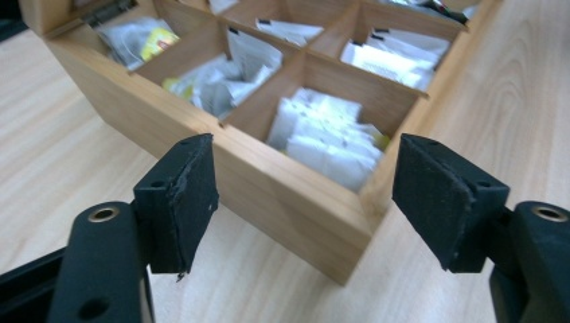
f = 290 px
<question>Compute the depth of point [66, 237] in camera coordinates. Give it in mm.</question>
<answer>It's roughly 184 millimetres from the lens.</answer>
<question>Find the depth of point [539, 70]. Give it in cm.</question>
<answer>26.7 centimetres from the camera.</answer>
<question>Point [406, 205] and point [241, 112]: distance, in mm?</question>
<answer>~87 millimetres</answer>
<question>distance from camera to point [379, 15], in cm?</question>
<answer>Point [379, 15] sits about 19.5 centimetres away.</answer>
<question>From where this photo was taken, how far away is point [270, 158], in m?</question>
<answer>About 0.123 metres from the camera.</answer>
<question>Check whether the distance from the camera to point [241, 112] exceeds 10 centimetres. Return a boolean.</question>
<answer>True</answer>
